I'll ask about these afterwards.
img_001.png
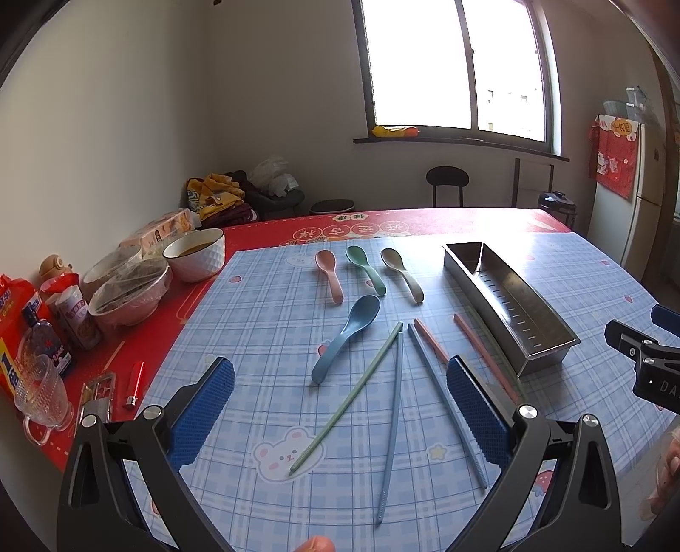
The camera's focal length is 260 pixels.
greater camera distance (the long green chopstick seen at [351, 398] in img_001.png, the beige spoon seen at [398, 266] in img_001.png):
the beige spoon
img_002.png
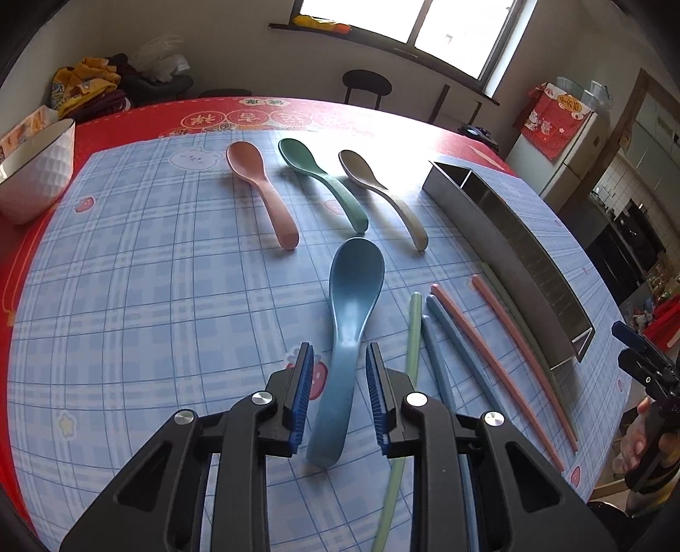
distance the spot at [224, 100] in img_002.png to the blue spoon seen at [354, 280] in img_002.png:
465 mm
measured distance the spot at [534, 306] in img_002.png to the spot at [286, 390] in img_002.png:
235 mm
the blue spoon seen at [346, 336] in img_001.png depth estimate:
309 mm
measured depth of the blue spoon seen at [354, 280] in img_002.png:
171 mm
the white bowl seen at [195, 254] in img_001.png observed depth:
451 mm
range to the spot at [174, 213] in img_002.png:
184 mm
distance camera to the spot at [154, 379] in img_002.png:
111 mm
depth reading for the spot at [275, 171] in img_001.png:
1148 mm
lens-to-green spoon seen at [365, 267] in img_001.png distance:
439 mm
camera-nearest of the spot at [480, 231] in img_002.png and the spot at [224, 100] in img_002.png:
the spot at [480, 231] in img_002.png
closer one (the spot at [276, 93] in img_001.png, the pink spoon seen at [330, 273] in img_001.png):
the pink spoon seen at [330, 273] in img_001.png
